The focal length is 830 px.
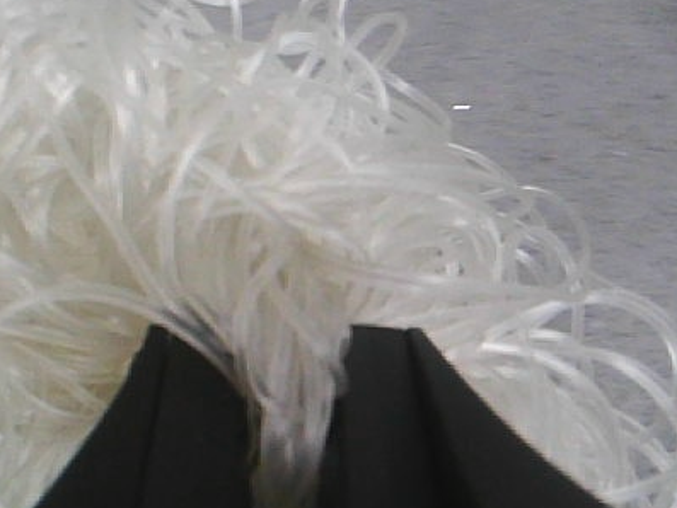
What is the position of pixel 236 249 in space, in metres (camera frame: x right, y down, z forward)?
(-0.016, -0.001, 0.126)

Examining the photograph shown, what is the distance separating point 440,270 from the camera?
158mm

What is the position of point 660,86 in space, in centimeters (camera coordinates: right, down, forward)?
(16.0, -8.4, 42.4)

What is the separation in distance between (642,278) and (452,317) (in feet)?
0.834

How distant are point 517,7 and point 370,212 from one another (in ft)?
1.023

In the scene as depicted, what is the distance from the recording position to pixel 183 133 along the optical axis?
0.137 m

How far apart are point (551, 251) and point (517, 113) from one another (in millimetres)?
72

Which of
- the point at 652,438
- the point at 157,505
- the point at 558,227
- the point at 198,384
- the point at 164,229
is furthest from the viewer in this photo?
the point at 558,227

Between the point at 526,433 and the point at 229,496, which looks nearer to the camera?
the point at 229,496

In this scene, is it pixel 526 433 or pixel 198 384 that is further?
pixel 526 433

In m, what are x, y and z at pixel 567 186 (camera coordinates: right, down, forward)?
(0.104, -0.031, 0.390)

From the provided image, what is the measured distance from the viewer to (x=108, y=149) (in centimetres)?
13.6

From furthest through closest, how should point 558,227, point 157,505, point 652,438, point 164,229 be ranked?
point 558,227, point 652,438, point 164,229, point 157,505

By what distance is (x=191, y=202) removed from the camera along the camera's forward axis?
129mm

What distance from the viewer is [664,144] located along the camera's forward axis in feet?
1.347

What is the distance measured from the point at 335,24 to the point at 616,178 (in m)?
0.149

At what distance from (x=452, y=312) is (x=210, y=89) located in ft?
0.191

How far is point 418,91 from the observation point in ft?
1.284

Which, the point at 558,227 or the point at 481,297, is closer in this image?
the point at 481,297

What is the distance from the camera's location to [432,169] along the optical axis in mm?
155

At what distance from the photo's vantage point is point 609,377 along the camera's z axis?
14.15 inches

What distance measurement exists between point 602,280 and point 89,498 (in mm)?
326

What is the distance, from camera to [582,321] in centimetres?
35.9
